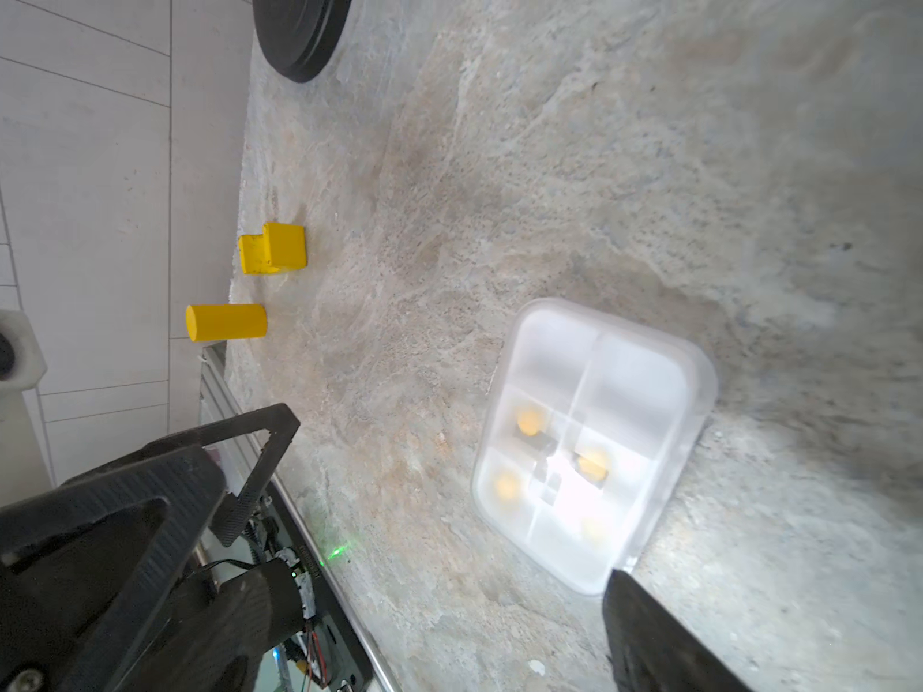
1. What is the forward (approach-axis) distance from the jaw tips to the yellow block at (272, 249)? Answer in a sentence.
Projected onto the approach axis, the distance from the fingertips to the yellow block at (272, 249) comes to 235 millimeters.
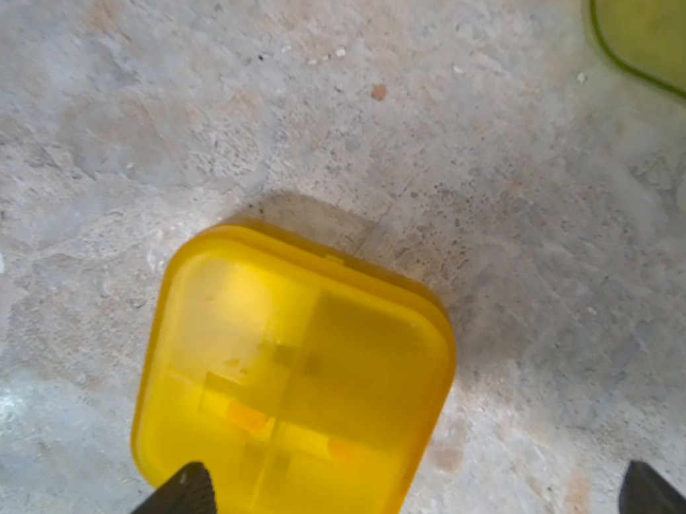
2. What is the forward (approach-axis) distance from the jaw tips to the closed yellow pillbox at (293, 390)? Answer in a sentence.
Projected onto the approach axis, the distance from the fingertips to the closed yellow pillbox at (293, 390) comes to 16 millimeters.
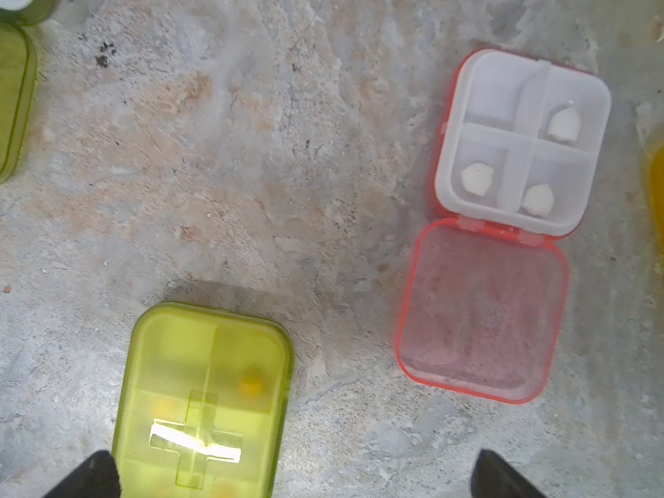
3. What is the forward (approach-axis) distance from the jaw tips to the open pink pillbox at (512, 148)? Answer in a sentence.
Projected onto the approach axis, the distance from the fingertips to the open pink pillbox at (512, 148) comes to 107 millimeters.
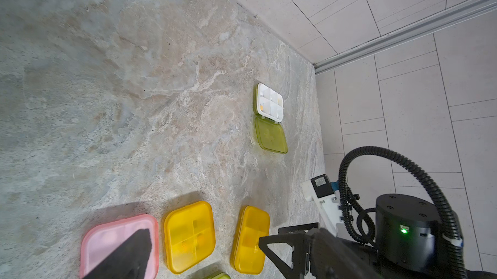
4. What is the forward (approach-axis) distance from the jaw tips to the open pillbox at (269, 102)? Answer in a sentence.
Projected onto the approach axis, the distance from the fingertips to the open pillbox at (269, 102) comes to 329 millimeters.
